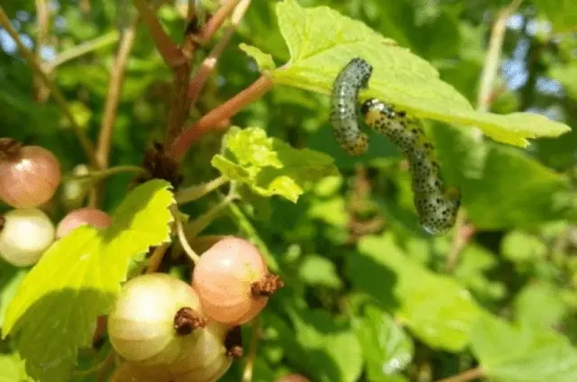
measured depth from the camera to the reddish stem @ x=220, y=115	0.14 meters
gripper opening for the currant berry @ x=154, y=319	0.01 meters
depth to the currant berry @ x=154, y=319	0.13 meters
